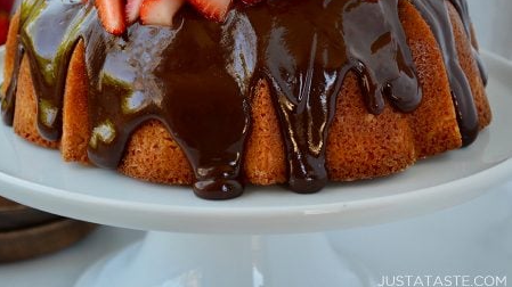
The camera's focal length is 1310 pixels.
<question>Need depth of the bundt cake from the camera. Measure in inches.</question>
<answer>23.8 inches</answer>
